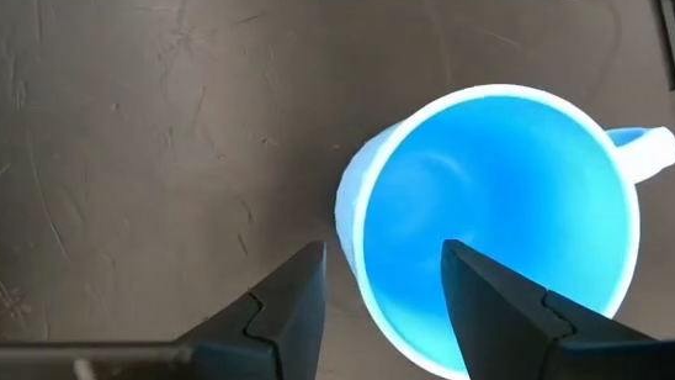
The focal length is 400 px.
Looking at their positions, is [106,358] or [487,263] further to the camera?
[487,263]

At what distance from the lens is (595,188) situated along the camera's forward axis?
0.122 meters

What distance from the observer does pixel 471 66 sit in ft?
0.674

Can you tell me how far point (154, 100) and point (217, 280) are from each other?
9.0 centimetres

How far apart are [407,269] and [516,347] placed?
13.4cm

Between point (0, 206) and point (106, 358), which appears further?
point (0, 206)

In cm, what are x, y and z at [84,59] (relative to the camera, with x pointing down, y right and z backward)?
(-6.0, -11.6, -18.5)

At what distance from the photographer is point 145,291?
0.626 feet

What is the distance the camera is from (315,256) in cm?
9.4

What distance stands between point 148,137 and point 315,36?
0.094 metres

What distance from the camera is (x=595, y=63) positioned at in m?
0.213

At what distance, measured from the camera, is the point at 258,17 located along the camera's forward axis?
0.194 metres

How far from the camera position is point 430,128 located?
176 mm

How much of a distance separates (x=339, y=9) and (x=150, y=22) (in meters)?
0.090

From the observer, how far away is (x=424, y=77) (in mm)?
203

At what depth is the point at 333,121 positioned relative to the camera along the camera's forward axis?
199 mm

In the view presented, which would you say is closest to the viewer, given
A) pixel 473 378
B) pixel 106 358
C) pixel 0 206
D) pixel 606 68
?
pixel 106 358

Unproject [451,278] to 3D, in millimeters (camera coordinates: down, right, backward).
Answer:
(21, 28, -95)

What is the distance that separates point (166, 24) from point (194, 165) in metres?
0.068

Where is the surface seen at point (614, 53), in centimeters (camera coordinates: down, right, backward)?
(-7.5, 15.3, -21.4)

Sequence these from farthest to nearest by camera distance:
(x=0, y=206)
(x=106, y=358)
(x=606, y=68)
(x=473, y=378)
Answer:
1. (x=606, y=68)
2. (x=0, y=206)
3. (x=473, y=378)
4. (x=106, y=358)

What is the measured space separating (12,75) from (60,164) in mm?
44
